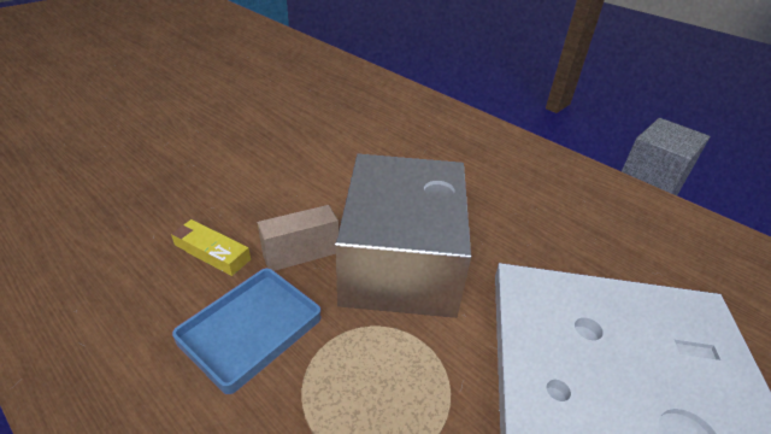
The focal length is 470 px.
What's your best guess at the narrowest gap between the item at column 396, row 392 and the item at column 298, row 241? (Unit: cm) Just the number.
8.1
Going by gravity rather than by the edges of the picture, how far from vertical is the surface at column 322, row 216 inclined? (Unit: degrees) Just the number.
89
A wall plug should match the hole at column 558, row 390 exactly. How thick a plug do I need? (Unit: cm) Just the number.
1.5
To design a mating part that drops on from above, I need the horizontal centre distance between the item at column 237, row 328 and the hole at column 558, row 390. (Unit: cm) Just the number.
21.6
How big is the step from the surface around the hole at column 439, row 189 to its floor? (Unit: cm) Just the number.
0.4
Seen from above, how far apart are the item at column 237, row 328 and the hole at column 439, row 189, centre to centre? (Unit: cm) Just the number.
16.5
